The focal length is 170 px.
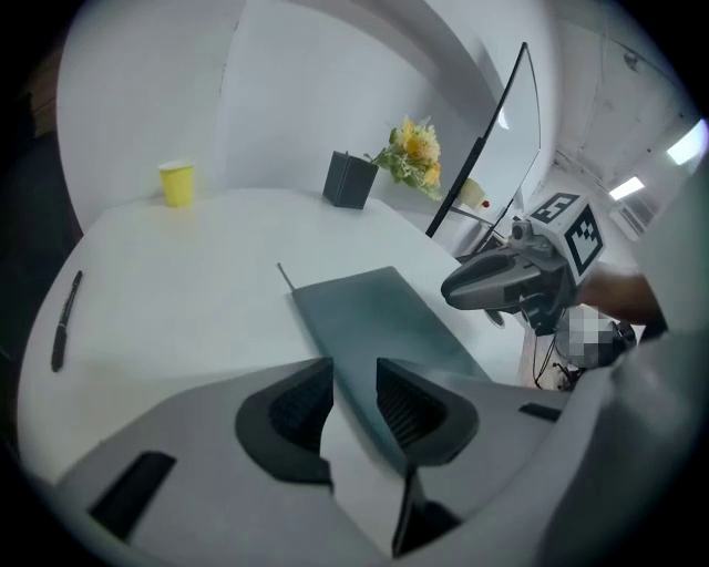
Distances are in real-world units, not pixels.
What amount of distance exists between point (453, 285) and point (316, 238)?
216 mm

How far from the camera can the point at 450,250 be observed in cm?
196.9

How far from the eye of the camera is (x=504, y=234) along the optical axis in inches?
65.56

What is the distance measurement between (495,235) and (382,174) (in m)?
1.805

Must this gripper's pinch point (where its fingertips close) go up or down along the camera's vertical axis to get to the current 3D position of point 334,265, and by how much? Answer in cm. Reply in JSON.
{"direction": "up", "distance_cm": 7.3}

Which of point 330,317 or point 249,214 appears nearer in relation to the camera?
point 330,317

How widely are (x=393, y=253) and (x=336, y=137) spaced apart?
1.688ft

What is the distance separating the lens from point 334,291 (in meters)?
0.189

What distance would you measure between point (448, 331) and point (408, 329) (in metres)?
0.068

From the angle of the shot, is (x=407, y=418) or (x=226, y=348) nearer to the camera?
(x=407, y=418)

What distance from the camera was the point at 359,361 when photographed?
14.2 centimetres

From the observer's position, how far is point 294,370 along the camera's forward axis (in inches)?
3.00

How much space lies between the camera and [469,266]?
0.200 metres

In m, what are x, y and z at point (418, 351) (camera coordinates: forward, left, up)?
(0.164, -0.070, -0.078)

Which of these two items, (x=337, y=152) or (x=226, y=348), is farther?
(x=337, y=152)

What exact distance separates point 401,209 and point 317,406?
106.9cm

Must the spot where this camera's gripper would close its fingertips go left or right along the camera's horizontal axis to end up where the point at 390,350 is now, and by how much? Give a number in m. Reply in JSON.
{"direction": "right", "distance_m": 0.030}

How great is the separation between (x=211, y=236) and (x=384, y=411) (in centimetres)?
28.6

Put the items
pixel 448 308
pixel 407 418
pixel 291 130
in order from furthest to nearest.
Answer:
pixel 291 130, pixel 448 308, pixel 407 418

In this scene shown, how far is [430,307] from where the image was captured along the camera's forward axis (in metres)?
0.233

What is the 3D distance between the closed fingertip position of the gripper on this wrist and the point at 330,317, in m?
0.065

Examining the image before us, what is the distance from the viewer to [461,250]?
2250mm

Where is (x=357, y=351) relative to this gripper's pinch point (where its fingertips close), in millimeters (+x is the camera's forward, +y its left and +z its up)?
(39, 4, -15)

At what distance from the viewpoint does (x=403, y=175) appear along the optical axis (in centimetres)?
31.0

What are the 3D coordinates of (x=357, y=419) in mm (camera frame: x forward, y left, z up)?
(108, -3, -110)

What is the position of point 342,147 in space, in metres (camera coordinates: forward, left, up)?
(0.537, 0.038, 0.497)

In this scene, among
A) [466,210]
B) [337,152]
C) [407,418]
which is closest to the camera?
[407,418]
